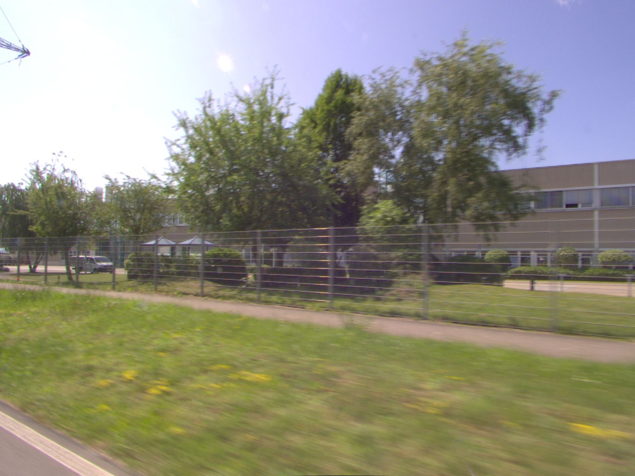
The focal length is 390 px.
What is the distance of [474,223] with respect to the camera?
13668 mm

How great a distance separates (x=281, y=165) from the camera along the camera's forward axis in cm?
1409

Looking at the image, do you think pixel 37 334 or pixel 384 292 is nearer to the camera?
pixel 37 334

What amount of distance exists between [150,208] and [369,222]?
10019 millimetres

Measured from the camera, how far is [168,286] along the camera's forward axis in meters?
14.7

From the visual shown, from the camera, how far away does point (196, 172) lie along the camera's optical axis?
15072 mm

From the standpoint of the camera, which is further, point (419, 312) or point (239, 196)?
point (239, 196)

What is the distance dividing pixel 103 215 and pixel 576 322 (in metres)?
17.9

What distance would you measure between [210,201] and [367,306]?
7.87m

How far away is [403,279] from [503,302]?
2.71 m

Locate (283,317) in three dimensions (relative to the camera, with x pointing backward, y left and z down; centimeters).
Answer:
(-900, 78, 176)

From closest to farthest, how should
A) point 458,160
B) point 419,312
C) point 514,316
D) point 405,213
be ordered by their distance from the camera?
point 514,316
point 419,312
point 458,160
point 405,213

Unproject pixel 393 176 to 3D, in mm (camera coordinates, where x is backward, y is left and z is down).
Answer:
(-14456, -2843, -2215)

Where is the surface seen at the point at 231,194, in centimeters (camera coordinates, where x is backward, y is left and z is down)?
(-1410, 304, -148)

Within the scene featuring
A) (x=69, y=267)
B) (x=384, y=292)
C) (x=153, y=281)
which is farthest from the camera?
(x=69, y=267)

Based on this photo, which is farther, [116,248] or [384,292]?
[116,248]

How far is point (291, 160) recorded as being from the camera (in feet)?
43.3

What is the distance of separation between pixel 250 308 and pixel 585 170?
35888mm

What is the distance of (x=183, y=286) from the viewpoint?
14.3 meters

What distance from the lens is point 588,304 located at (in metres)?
8.24

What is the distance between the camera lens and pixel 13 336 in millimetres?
6687

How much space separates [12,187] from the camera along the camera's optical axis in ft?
129

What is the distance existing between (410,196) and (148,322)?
32.8 ft
